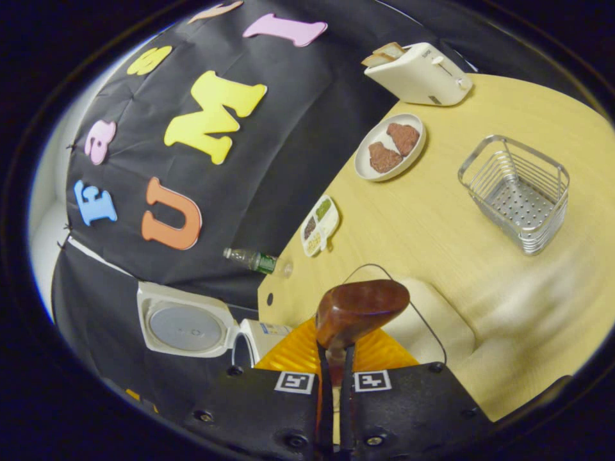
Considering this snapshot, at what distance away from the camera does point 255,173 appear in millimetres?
718

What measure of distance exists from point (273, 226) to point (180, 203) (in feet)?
1.394

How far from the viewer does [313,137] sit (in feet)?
2.129

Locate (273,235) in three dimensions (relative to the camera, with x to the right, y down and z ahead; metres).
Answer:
(-0.145, 0.026, 0.875)

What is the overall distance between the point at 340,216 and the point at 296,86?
1.725 feet

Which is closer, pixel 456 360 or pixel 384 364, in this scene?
pixel 384 364

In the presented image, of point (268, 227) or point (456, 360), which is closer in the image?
point (456, 360)

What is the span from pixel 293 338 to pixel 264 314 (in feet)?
2.510

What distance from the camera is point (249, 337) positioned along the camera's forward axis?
338 millimetres

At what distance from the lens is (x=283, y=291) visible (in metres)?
0.683

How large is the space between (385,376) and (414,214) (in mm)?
320

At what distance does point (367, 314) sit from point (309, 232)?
1.863 ft

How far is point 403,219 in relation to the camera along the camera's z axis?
338 mm

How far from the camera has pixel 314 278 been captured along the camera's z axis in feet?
1.755

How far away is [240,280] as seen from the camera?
0.999 m

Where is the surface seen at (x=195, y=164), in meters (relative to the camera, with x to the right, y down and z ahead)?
(-0.441, -0.285, 0.673)

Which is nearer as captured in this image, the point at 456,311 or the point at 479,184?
the point at 456,311

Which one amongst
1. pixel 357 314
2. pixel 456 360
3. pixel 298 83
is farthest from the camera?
pixel 298 83

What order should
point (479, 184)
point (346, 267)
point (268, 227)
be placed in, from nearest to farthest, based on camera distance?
point (479, 184)
point (346, 267)
point (268, 227)

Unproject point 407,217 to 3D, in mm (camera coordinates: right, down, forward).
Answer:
(175, -27, 332)

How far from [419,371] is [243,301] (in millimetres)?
1171

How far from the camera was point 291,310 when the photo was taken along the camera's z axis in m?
0.582

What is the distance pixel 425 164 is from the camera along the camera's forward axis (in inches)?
12.88
